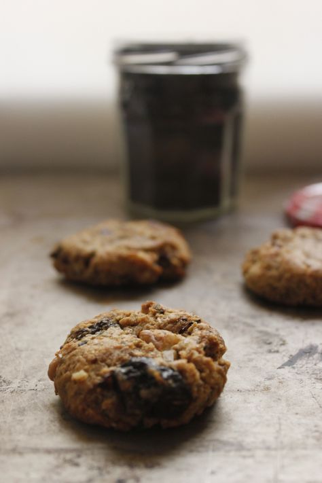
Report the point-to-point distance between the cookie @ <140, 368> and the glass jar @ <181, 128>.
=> 0.191 m
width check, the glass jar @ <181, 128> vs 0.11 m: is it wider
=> no
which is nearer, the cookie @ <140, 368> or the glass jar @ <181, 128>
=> the cookie
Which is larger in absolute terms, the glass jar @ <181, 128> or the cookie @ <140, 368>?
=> the glass jar
